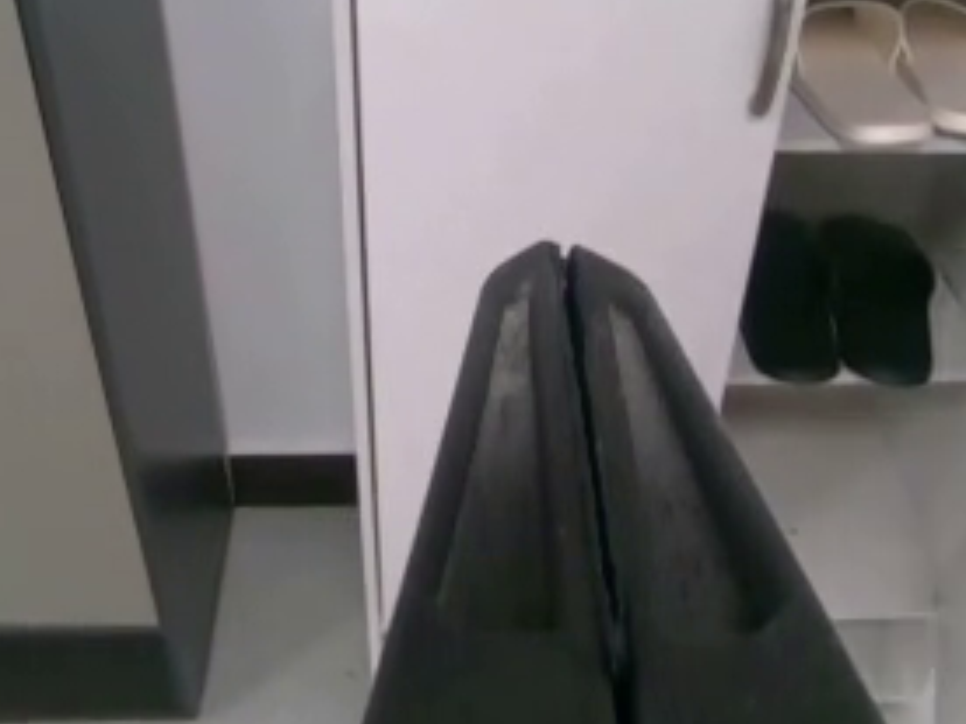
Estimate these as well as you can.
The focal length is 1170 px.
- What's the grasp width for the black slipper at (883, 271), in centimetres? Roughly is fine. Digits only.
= 7
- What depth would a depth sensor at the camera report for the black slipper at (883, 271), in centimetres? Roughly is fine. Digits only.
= 90
